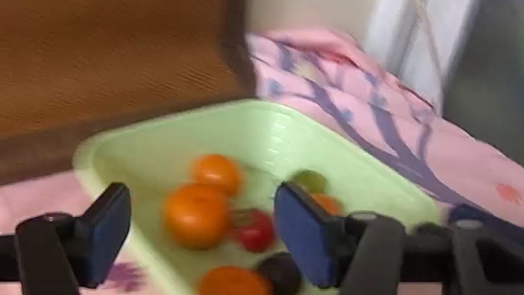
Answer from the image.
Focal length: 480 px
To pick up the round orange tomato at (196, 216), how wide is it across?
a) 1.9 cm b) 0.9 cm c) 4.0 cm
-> c)
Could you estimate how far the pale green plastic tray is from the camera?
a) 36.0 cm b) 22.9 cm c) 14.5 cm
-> a)
